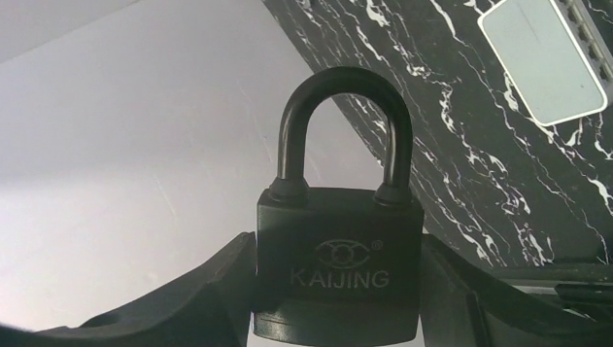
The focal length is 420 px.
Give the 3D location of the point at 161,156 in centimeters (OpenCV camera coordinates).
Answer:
(-24.2, -2.9, 73.7)

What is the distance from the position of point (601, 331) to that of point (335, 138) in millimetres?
740

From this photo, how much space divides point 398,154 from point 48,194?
2.360 feet

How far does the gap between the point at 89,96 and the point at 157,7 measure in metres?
0.202

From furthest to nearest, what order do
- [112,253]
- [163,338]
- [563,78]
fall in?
[112,253] → [563,78] → [163,338]

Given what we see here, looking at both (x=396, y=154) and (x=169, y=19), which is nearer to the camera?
(x=396, y=154)

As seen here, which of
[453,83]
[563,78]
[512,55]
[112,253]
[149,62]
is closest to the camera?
[563,78]

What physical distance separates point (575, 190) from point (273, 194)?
348 mm

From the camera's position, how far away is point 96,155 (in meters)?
0.724

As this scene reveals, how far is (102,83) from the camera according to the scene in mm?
751

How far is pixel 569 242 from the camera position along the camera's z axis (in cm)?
40.9

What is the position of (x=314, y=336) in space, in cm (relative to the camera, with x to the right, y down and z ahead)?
(0.3, 5.3, 13.5)

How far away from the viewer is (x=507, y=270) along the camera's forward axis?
54.6 centimetres

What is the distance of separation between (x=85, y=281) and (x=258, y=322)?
0.643 meters

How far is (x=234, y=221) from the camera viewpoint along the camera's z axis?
729 mm

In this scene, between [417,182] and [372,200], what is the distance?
518mm

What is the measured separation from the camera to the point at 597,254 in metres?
0.383

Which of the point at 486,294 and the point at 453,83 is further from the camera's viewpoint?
the point at 453,83

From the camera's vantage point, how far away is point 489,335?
7.0 centimetres

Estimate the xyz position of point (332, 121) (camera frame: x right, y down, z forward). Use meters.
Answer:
(0.049, -0.094, 0.764)

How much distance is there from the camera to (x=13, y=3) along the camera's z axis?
2.154 feet

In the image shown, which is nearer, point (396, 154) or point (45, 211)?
point (396, 154)

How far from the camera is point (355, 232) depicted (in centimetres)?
12.7
